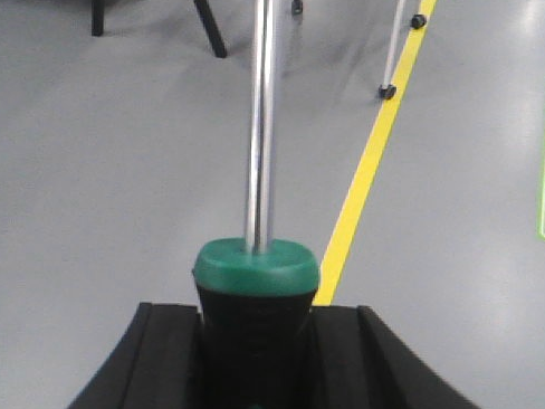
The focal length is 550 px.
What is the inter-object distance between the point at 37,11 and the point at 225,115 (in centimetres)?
111.6

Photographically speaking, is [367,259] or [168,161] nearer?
[367,259]

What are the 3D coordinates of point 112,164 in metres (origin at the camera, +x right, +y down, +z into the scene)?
(-0.507, -0.126, 1.739)

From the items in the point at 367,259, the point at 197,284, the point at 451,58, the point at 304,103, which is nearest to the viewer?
the point at 197,284

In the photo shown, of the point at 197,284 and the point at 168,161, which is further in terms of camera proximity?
the point at 168,161

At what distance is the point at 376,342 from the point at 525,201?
5.482 feet

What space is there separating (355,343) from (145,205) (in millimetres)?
1566

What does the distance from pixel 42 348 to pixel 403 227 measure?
3.232ft

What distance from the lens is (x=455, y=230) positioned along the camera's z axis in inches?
60.83

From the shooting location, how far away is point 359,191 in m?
1.645

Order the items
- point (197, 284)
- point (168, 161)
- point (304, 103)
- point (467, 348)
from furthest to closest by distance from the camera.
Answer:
point (304, 103) → point (168, 161) → point (467, 348) → point (197, 284)

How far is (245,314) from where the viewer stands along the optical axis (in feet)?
0.325

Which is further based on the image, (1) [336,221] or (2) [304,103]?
(2) [304,103]

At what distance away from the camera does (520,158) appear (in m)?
1.734

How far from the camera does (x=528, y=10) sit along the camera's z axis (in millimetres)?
2316

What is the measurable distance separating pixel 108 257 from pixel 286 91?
0.845m

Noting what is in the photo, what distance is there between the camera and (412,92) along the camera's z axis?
196.3cm

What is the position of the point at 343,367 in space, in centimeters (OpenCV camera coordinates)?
(1.3, 2.9, 9.9)

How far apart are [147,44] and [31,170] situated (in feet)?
2.486

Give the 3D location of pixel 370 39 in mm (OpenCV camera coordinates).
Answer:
(385, -652, 2194)

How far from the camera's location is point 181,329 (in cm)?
10.5

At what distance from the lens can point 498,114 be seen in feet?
6.147

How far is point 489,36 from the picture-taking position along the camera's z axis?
219.4 centimetres
